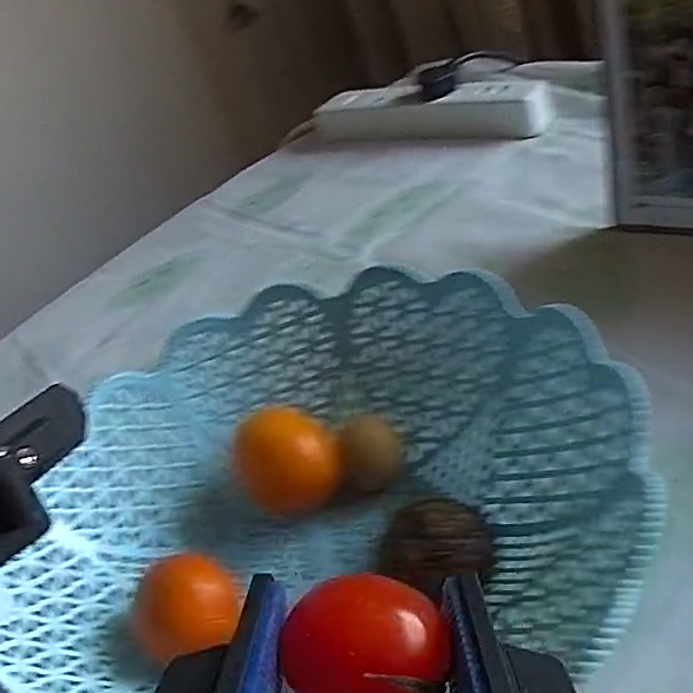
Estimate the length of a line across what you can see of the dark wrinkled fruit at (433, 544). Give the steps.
Physical size ~ 3.6 cm
Opposite edges: (388, 522), (490, 572)
Size in the image = sqrt((490 - 388)**2 + (572 - 522)**2) = 114 px
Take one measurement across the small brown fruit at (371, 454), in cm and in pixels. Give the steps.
Physical size ~ 2.9 cm
Opposite edges: (366, 414), (376, 492)
Size in the image = sqrt((376 - 366)**2 + (492 - 414)**2) = 79 px
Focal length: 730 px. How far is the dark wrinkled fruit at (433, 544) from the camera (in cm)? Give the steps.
Depth = focal length * physical size / size in the image = 730 * 3.6 / 114 = 23.1 cm
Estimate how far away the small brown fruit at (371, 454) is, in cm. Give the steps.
Depth = focal length * physical size / size in the image = 730 * 2.9 / 79 = 26.8 cm
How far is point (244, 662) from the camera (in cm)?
9.4
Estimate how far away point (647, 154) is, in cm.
33.3
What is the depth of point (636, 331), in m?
0.297
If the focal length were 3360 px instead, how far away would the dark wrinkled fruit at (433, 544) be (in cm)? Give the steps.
Depth = focal length * physical size / size in the image = 3360 * 3.6 / 114 = 106.1 cm
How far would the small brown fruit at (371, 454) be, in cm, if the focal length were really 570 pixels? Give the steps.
Depth = focal length * physical size / size in the image = 570 * 2.9 / 79 = 20.9 cm
